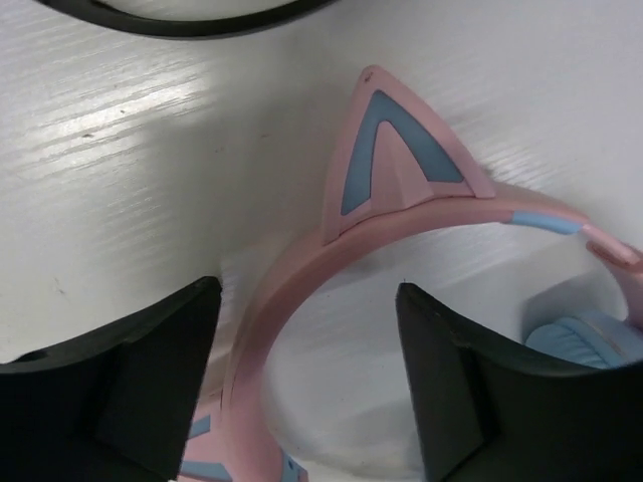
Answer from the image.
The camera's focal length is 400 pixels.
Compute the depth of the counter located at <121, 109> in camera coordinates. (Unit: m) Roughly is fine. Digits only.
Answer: 0.12
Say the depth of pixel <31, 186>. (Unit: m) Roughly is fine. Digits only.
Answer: 0.13
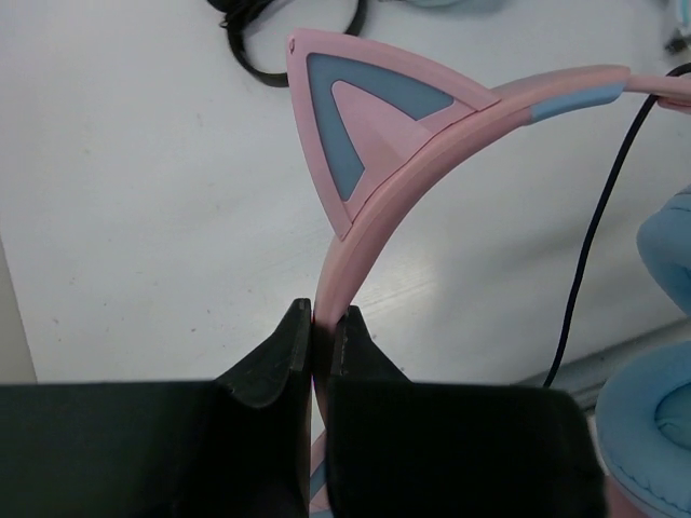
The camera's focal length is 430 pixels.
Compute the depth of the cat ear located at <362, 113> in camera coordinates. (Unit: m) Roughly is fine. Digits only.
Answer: 0.10
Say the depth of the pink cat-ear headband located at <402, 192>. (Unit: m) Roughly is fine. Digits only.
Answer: 0.11
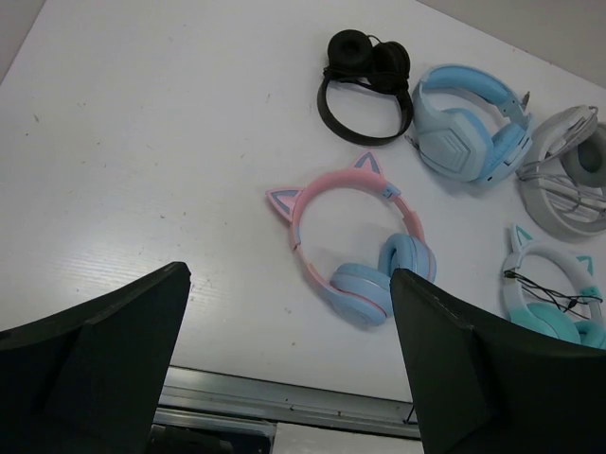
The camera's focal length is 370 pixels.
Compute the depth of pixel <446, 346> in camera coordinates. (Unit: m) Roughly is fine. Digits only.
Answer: 0.09
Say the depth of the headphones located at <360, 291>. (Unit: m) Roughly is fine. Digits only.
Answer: 0.42
